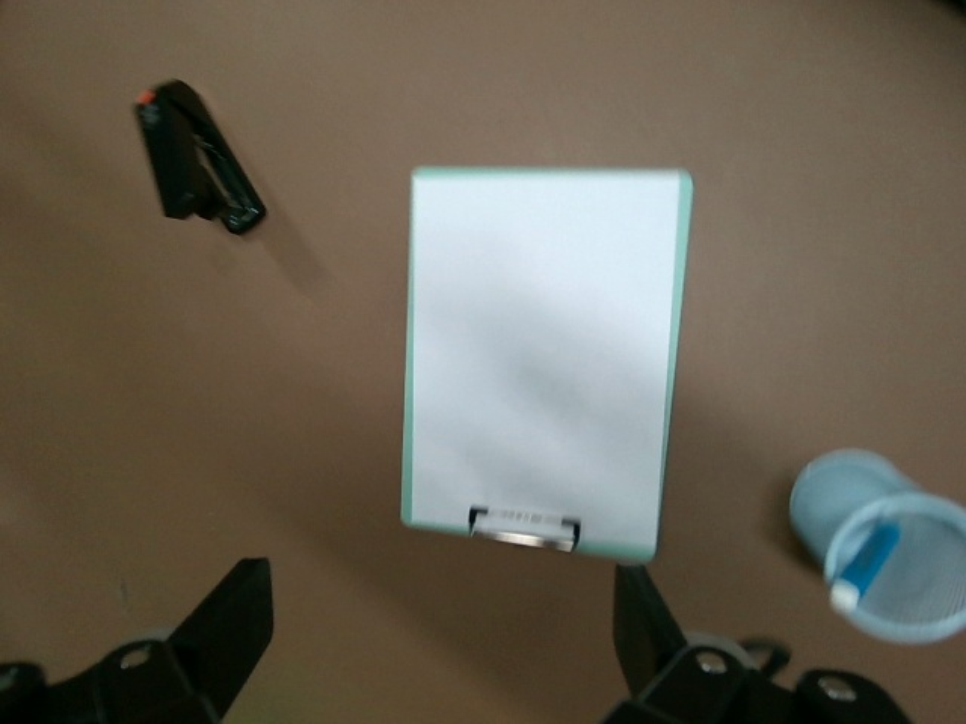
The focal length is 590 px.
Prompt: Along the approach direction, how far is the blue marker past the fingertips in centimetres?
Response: 17.6

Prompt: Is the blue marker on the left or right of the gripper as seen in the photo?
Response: right

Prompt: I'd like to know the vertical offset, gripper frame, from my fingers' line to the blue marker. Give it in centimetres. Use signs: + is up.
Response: -9.3

